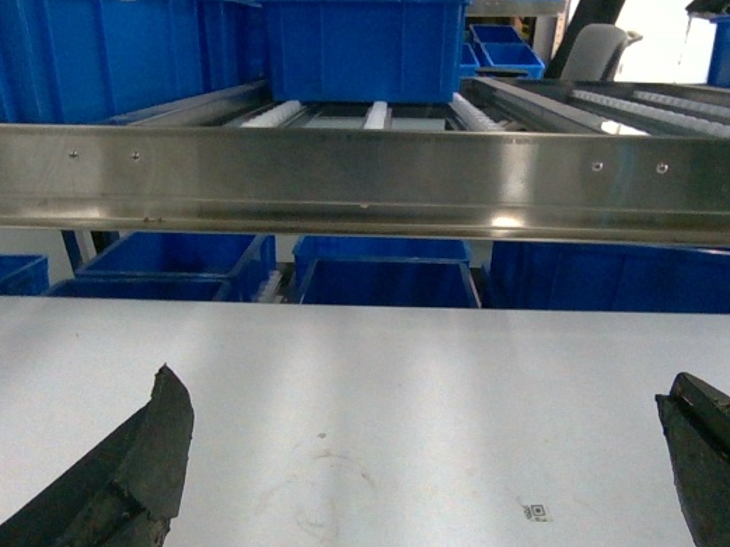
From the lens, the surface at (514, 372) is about 50 cm away.
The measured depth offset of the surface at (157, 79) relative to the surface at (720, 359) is 23 cm.
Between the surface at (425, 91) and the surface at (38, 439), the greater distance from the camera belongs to the surface at (425, 91).
